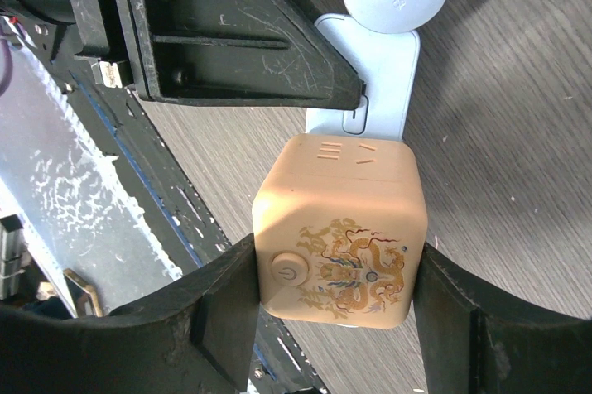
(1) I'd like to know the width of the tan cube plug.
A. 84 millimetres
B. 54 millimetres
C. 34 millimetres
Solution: B. 54 millimetres
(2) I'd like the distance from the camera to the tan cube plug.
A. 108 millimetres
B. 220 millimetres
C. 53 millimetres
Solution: A. 108 millimetres
